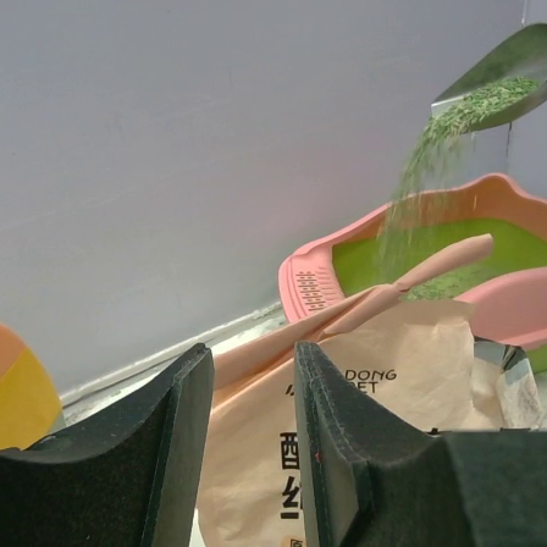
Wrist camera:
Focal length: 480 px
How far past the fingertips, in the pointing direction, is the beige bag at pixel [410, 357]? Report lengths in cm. 6.6 centimetres.
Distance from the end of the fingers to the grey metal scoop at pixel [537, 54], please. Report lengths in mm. Close to 448 millimetres.
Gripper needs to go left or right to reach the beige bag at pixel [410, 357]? The answer is right.
